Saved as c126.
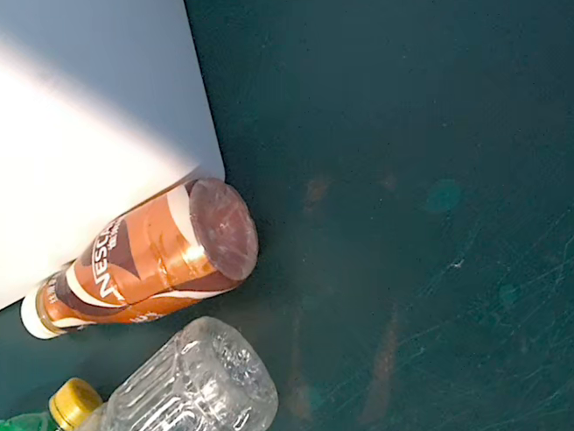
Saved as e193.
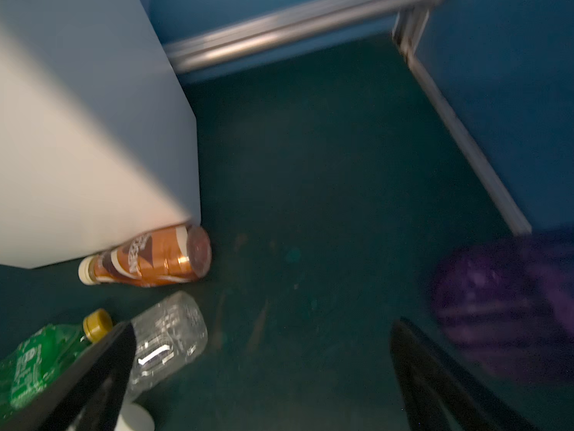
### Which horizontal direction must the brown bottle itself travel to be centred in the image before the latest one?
Right

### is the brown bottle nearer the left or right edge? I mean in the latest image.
Left

